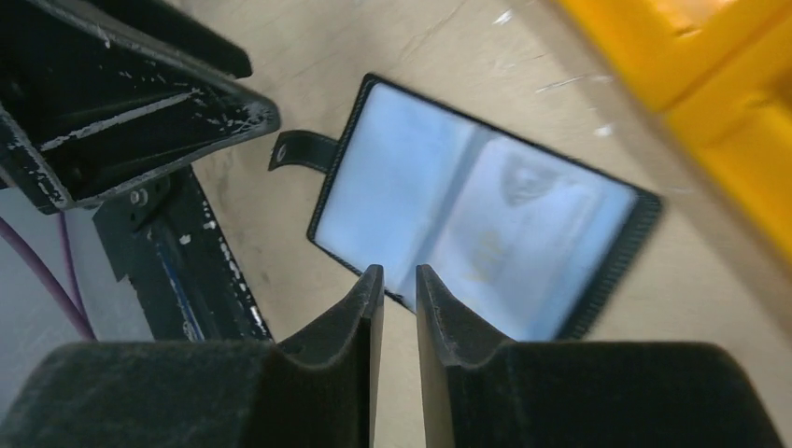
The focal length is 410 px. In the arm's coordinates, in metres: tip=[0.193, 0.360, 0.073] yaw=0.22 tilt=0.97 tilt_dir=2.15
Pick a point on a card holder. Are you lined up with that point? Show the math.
Card holder: at (449, 195)
Spot straight below the gripper: (453, 260)
Error right in the image ≈ -0.001 m
Error up in the image ≈ 0.032 m
Image right, in the arm's axes = (cos(yaw), sin(yaw)) = (cos(0.22), sin(0.22)) = (0.976, 0.218)
Image up, in the arm's axes = (-sin(yaw), cos(yaw)) = (-0.218, 0.976)
Move = error right × image right + error up × image up = -0.001 × (0.976, 0.218) + 0.032 × (-0.218, 0.976) = (-0.008, 0.031) m
Target = tip + move = (0.193, 0.360) + (-0.008, 0.031) = (0.185, 0.391) m
Distance to move = √((-0.008)² + 0.031²) = 0.032 m
Lined up (within 0.02 m)? 0.032 ≥ 0.02, so no
